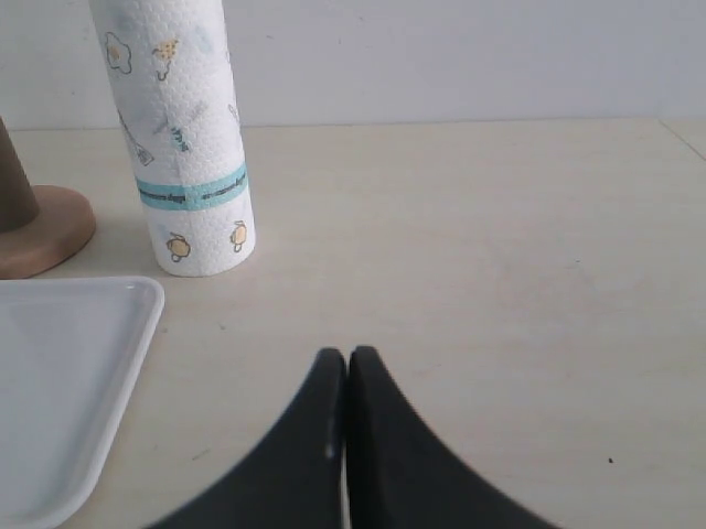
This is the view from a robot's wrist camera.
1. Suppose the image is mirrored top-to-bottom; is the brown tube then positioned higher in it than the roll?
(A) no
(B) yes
B
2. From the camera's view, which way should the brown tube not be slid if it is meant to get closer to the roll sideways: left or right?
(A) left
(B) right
A
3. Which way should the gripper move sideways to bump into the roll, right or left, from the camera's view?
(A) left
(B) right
A
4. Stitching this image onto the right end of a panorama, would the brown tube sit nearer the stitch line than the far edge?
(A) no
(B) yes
B
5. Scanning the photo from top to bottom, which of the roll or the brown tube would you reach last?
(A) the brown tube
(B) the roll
A
